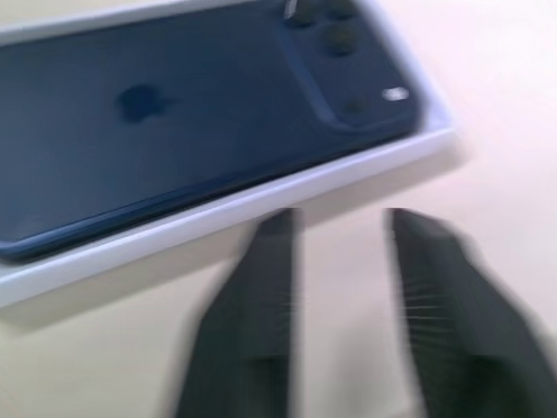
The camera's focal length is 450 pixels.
depth of the spot at (x=56, y=306)
[cm] Use a full sentence. -> The camera sees the spot at (x=56, y=306) at a depth of 14 centimeters.
the depth at the spot at (x=306, y=88) in cm? Use a full sentence. -> Relative to the camera, the spot at (x=306, y=88) sits at a depth of 16 centimeters.
Which object lies further away from the lens, the spot at (x=240, y=180) or the spot at (x=449, y=128)? Use a full sentence. -> Between the spot at (x=449, y=128) and the spot at (x=240, y=180), the one that lies farther from the camera is the spot at (x=449, y=128).
